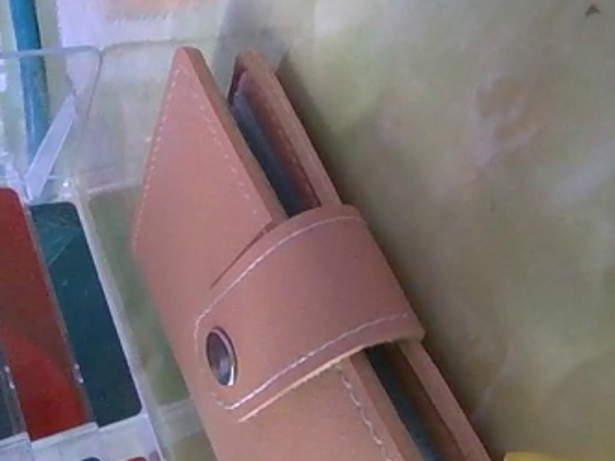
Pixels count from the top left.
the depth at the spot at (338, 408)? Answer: 4.1 in
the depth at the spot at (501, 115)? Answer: 3.5 in
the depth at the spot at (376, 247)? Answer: 4.4 in
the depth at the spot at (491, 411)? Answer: 4.1 in
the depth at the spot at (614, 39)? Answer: 2.9 in
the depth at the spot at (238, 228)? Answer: 4.9 in
